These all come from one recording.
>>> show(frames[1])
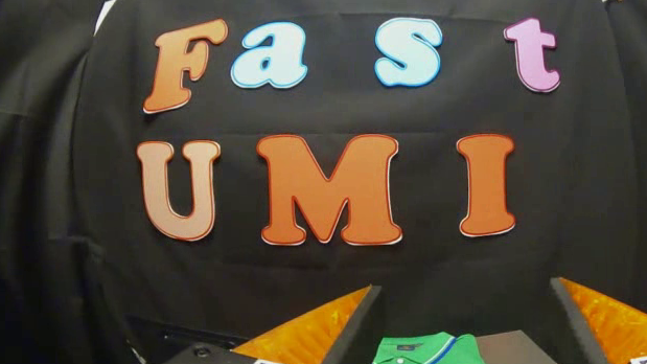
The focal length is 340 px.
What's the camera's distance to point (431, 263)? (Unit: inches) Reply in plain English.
That's 35.4 in.

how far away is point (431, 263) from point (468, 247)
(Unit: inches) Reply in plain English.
About 4.8 in, straight-line.

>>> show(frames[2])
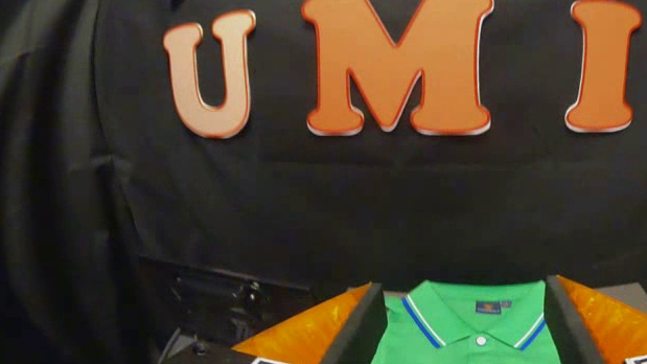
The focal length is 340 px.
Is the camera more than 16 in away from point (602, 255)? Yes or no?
Yes.

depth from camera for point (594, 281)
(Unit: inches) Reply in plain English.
Estimated at 27.0 in.

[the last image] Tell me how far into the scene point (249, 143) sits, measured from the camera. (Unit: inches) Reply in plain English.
Around 31.9 in.

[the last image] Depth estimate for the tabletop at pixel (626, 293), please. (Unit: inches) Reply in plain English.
Roughly 12.2 in from the viewpoint.

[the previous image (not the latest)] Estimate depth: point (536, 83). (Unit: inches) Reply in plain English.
Maybe 36.7 in.

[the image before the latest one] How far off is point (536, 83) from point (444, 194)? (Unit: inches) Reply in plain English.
I'd say 21.8 in.

